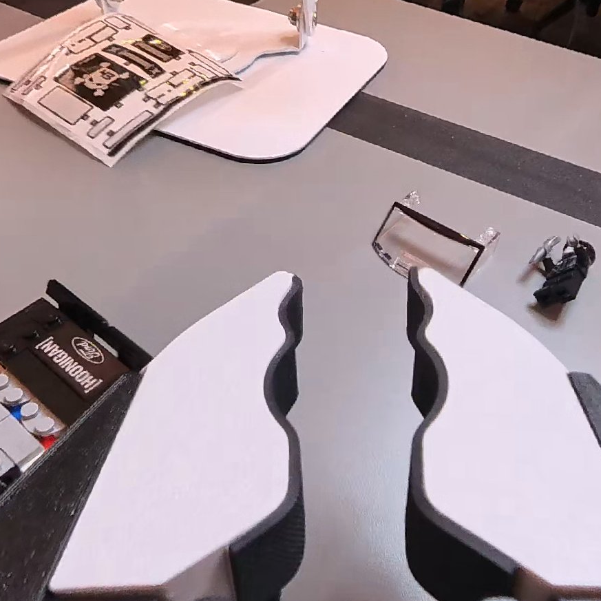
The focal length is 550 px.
<question>Any idea how far the sticker sheet seen at (118, 89) is from the small black minifigure seen at (564, 271)?</question>
<answer>approx. 0.260m</answer>
<question>Can you tell how far the small black minifigure seen at (564, 271) is from the camera?</question>
<answer>approx. 0.228m</answer>
<question>Find the distance between the white stand seen at (268, 96) and the spot at (9, 128).</question>
<answer>approx. 0.145m</answer>
<question>I want to know how far the spot at (51, 493) is from the spot at (40, 585).</question>
<answer>approx. 0.013m</answer>
<question>0.2m — is the spot at (490, 166) closer than that to the camera?</question>
<answer>no</answer>
<question>What is the depth value of the sticker sheet seen at (118, 89)?</question>
<answer>approx. 0.328m</answer>
<question>Guess how far the white stand seen at (268, 96) is from the lens.</question>
<answer>approx. 0.345m</answer>
